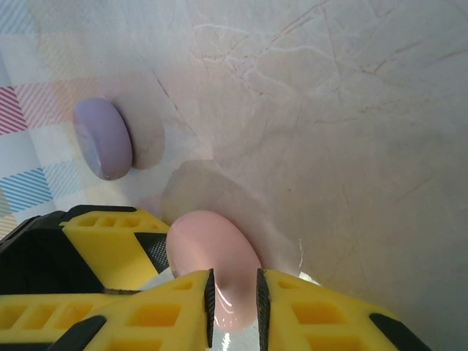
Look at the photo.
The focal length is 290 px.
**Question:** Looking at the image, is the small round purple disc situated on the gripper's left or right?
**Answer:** left

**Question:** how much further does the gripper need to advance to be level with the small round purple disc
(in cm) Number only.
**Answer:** 7.7

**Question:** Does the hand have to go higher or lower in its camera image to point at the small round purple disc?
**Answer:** up

